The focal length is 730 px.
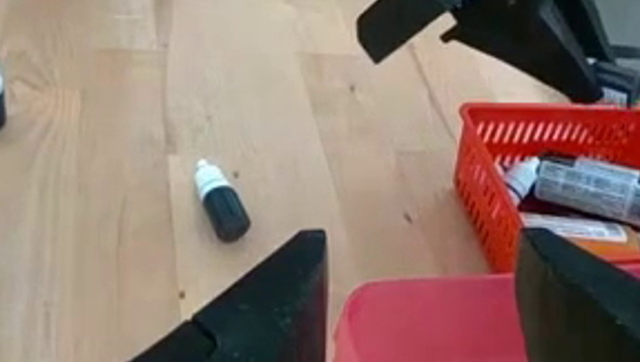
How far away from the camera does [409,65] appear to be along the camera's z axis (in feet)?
1.706

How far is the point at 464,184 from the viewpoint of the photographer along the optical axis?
42.1cm

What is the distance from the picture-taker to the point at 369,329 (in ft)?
1.033

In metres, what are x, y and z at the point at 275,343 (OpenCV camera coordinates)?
(-0.004, 0.015, 0.071)

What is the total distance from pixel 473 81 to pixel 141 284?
0.291 m

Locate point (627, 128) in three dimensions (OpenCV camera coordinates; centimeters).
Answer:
(19.8, -3.4, 45.5)

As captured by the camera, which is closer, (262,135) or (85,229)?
(85,229)

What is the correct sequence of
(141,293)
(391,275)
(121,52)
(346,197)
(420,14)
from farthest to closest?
(121,52), (346,197), (391,275), (141,293), (420,14)

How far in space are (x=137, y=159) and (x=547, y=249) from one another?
333 mm

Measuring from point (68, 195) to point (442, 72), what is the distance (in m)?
0.278

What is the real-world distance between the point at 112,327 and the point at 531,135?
261 mm

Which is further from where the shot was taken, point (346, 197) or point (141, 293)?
point (346, 197)

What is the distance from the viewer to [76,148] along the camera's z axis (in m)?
0.396

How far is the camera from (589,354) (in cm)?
8.0

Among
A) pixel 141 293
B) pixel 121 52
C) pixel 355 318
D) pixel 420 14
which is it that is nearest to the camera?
pixel 420 14

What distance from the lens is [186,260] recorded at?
36.6 centimetres

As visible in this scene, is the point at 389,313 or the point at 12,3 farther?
the point at 12,3

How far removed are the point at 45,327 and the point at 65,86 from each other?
159mm

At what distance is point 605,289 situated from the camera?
0.082 metres

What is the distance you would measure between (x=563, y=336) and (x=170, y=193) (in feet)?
1.060

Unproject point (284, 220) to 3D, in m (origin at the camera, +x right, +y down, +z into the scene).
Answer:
(-0.019, 0.021, 0.397)

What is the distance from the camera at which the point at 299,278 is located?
8.7 centimetres

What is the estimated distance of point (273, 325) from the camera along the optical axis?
0.075 m
